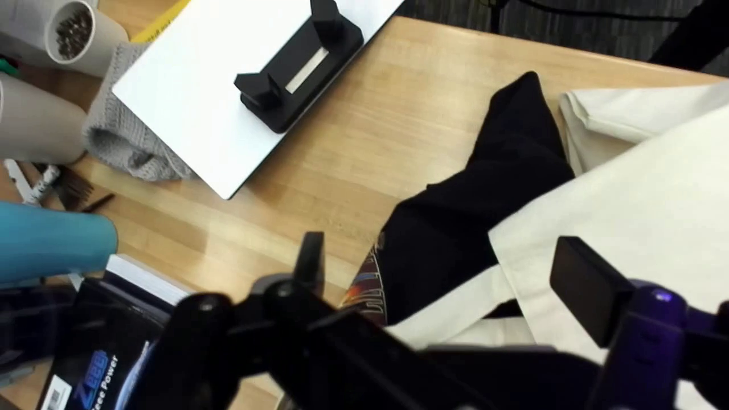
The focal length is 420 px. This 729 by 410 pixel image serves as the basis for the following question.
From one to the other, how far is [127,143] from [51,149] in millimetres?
91

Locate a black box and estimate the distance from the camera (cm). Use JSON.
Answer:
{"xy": [85, 347], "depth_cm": 44.0}

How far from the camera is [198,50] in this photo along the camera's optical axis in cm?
45.8

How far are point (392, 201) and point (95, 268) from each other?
362 millimetres

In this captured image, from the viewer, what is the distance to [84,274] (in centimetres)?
50.6

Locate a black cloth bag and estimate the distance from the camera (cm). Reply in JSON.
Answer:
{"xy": [438, 245], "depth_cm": 34.2}

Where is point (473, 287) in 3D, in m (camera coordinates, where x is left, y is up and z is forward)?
(-0.070, -0.053, 0.270)

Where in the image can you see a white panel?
(228, 85)

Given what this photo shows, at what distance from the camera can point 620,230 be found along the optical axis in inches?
9.97

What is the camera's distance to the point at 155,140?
47.2 centimetres

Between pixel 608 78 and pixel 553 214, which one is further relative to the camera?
pixel 608 78

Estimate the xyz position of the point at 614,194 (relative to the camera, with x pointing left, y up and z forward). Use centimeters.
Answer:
(-15.4, 0.6, 25.8)

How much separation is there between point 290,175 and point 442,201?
0.198 m

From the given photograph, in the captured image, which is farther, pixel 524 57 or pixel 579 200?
pixel 524 57

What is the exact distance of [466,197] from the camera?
0.328 metres

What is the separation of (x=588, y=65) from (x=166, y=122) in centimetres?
42.9

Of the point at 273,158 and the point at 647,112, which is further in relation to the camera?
the point at 273,158

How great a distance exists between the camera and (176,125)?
1.487ft

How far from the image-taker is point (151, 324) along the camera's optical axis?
1.375 ft

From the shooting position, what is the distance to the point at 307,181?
1.494 feet
